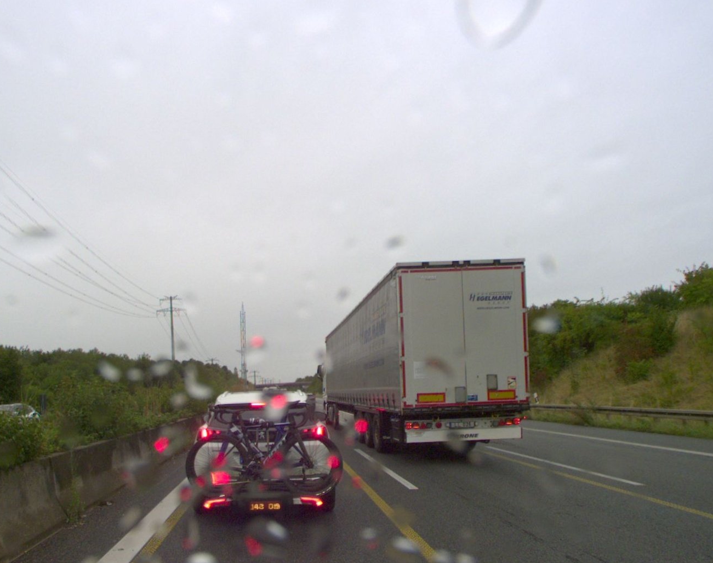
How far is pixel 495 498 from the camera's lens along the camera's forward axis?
24.1ft

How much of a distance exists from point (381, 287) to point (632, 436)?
11.0m

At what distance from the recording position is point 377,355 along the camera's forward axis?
1282 cm

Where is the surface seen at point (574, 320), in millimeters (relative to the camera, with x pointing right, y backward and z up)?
(14981, -41156, -3081)

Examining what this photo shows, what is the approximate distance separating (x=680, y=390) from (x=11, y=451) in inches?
1061

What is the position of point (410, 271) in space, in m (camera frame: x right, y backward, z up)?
(0.93, -10.87, 0.13)

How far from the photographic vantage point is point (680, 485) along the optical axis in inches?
338

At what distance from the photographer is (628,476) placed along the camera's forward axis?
9.45 m

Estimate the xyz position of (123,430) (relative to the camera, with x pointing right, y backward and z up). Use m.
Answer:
(-4.02, -8.36, -2.47)

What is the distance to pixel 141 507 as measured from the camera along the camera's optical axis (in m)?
6.31

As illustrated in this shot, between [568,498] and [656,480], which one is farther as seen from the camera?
[656,480]

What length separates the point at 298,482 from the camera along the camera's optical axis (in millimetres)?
5325

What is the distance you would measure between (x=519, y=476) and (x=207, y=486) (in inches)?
252

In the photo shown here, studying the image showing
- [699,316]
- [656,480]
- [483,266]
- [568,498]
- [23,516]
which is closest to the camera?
[23,516]

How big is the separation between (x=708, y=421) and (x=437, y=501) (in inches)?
560

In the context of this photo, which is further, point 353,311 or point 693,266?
point 693,266

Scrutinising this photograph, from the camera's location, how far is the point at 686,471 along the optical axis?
9.97m

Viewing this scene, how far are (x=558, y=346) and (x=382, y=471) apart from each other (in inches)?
1299

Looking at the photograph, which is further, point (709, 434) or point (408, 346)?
point (709, 434)

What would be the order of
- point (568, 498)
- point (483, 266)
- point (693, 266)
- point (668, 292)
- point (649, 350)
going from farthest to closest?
point (693, 266) > point (668, 292) > point (649, 350) > point (483, 266) > point (568, 498)

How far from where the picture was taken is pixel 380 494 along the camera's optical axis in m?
7.58

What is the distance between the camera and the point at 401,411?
34.5 feet

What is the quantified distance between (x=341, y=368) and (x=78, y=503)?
44.7ft
